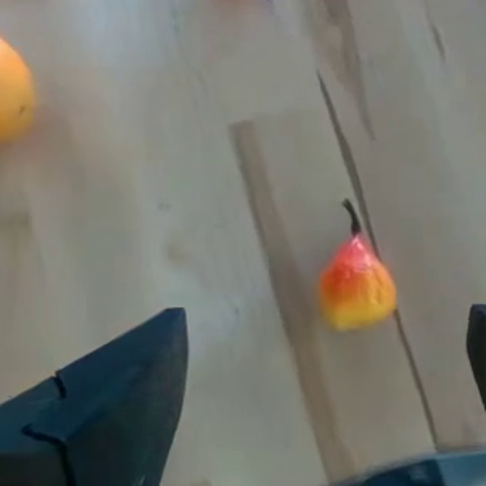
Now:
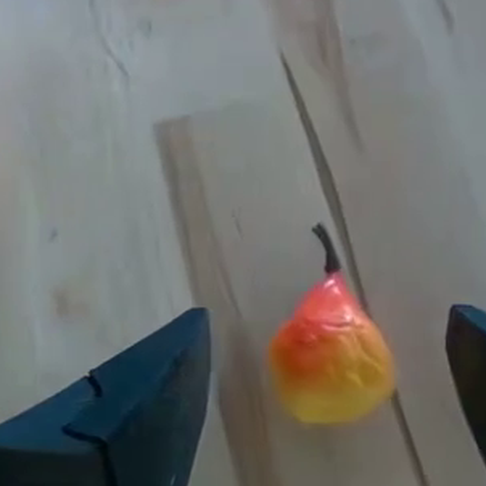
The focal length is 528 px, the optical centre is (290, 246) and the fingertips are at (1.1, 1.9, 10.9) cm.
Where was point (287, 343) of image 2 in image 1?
[330, 279]
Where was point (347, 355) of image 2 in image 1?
[369, 288]
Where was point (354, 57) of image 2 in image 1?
[370, 74]
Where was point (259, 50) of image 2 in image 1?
[301, 70]
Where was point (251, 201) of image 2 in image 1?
[299, 181]
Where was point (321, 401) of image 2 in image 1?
[351, 315]
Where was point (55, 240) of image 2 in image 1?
[164, 209]
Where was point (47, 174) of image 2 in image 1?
[156, 163]
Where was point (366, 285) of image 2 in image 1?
[376, 238]
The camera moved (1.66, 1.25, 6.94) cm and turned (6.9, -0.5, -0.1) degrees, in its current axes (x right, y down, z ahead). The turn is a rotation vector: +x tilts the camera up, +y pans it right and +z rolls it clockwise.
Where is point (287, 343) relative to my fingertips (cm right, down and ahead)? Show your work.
Same point in image 1: (330, 279)
Lens distortion: small
Corrected for the turn = (330, 279) rotated by (-6.9, 0.5, 0.1) degrees = (335, 344)
Disparity in x = 335 − 287 = 48 px
Pixels from centre = 335 − 290 = 45 px
Depth = (focal length × move right − pixels from centre × move ahead) ÷ disparity = (528 × 1.66 − 45 × 6.94) ÷ 48 = (876.48 − 312.3) ÷ 48 = 564.18 ÷ 48 = 11.8 cm
Right of the camera = (x − centre x) × depth ÷ focal length = (287 − 290) × 11.8 ÷ 528 = -0.1 cm
Down from the camera = (y − centre y) × depth ÷ focal length = (343 − 246) × 11.8 ÷ 528 = 2.2 cm
From the fingertips = (right, down, depth) − fingertips = (-0.1, 2.2, 11.8) − (1.1, 1.9, 10.9) = (-1.2, 0.3, 0.9) cm
Is that point where the fingertips would close? maybe
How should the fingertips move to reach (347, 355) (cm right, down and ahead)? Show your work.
Same point in image 1: (369, 288)
Lens distortion: small
Corrected for the turn = (369, 288) rotated by (-6.9, 0.5, 0.1) degrees = (375, 353)
Disparity in x = 375 − 347 = 28 px
Pixels from centre = 375 − 290 = 85 px
Depth = (focal length × move right − pixels from centre × move ahead) ÷ disparity = (528 × 1.66 − 85 × 6.94) ÷ 28 = (876.48 − 589.9) ÷ 28 = 286.58 ÷ 28 = 10.2 cm
Right of the camera = (x − centre x) × depth ÷ focal length = (347 − 290) × 10.2 ÷ 528 = 1.1 cm
Down from the camera = (y − centre y) × depth ÷ focal length = (355 − 246) × 10.2 ÷ 528 = 2.1 cm
From the fingertips = (right, down, depth) − fingertips = (1.1, 2.1, 10.2) − (1.1, 1.9, 10.9) = (0.0, 0.2, -0.7) cm
Is that point where the fingertips would close? yes
